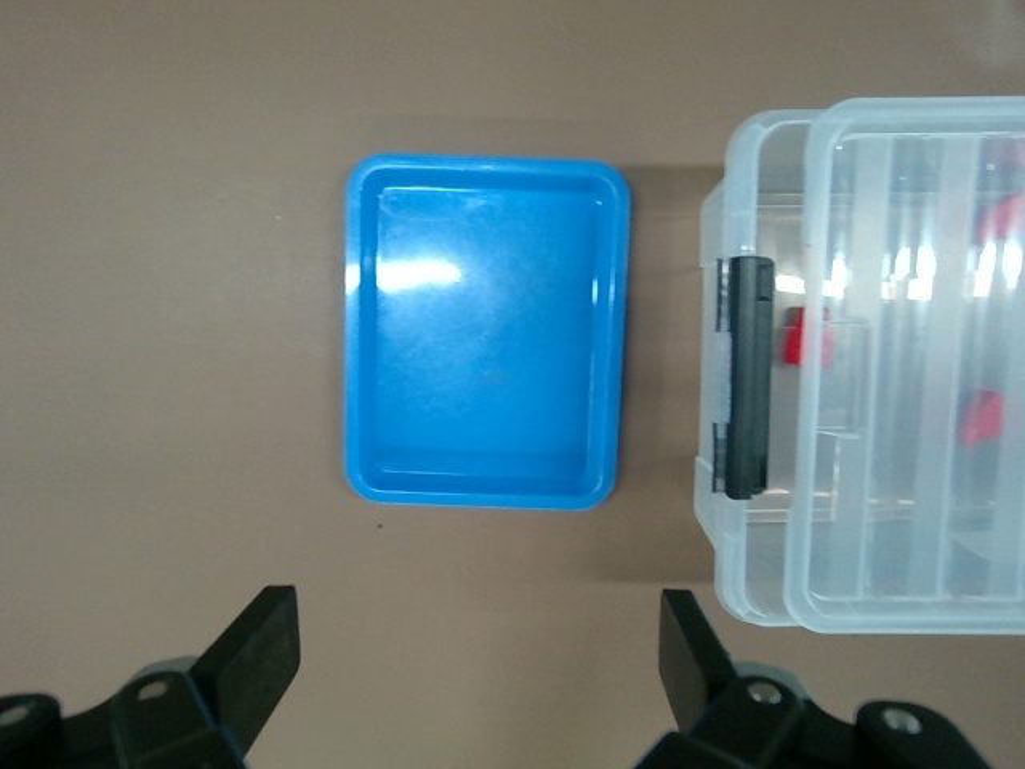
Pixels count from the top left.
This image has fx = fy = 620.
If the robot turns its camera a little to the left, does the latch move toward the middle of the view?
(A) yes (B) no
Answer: (B)
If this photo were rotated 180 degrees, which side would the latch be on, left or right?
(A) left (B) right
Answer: (A)
